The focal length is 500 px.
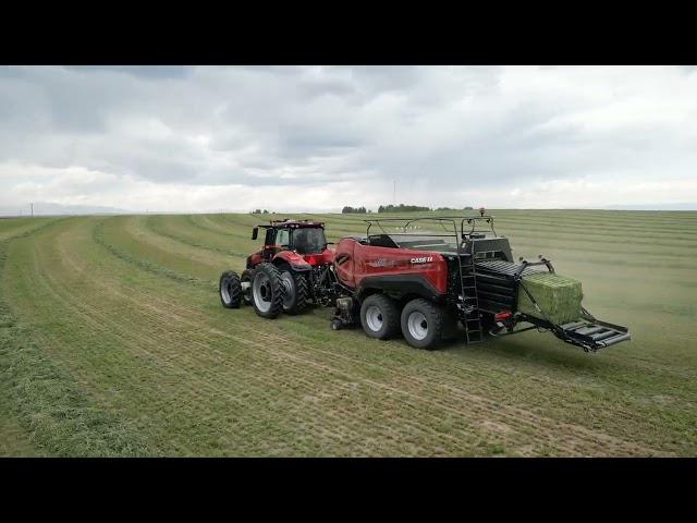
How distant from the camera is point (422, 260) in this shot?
8.87 metres

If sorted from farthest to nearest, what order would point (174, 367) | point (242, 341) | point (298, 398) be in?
point (242, 341), point (174, 367), point (298, 398)

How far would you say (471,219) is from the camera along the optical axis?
28.7 feet

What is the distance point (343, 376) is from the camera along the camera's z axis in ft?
24.9

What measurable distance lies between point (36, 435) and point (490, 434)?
515cm

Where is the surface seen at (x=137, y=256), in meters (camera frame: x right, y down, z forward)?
(-9.88, -0.23, 23.41)

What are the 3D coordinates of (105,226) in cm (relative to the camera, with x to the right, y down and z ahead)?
(-1977, -287, 4056)

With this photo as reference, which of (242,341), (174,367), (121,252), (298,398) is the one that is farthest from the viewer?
(121,252)

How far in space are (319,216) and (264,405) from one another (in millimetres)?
42486

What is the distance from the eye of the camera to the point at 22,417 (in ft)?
20.0

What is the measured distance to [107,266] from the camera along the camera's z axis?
2006cm

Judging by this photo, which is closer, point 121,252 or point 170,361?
point 170,361

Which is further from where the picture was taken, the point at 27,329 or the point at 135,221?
the point at 135,221

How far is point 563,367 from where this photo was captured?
793 centimetres

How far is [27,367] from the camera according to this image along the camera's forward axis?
7934 millimetres

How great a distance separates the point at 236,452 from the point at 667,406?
5346 mm

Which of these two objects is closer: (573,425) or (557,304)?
(573,425)

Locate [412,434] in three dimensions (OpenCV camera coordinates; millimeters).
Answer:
(720, 1951, 5645)

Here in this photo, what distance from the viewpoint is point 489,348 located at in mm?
9133

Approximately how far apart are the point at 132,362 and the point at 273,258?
184 inches

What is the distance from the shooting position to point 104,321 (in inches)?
434

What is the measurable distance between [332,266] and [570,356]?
5.42 metres

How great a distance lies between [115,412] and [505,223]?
31082 millimetres
